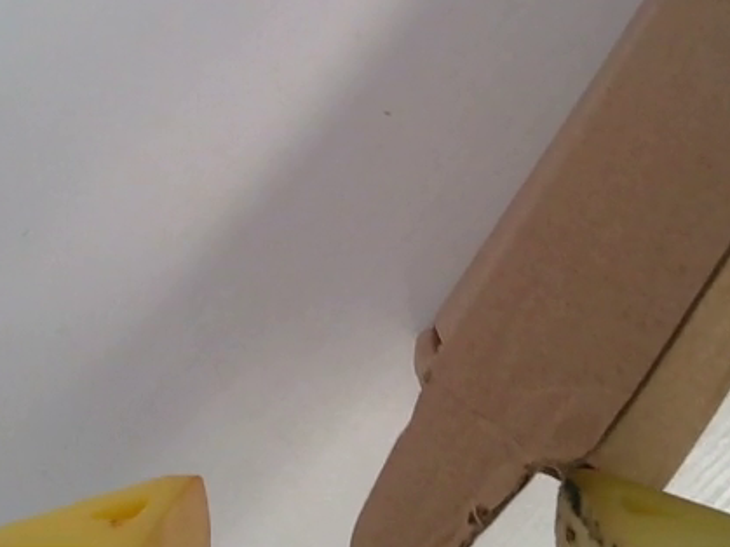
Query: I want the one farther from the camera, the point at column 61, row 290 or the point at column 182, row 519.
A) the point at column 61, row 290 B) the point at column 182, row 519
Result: A
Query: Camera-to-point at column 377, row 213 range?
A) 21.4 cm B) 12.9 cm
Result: A
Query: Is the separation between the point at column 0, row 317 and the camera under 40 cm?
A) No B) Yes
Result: B
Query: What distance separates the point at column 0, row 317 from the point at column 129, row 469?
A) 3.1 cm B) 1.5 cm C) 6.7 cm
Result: C
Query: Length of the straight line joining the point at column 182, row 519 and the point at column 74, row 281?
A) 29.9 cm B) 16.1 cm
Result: B
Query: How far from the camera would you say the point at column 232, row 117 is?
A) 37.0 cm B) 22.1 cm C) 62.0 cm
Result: B
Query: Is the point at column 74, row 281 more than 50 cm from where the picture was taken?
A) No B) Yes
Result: A
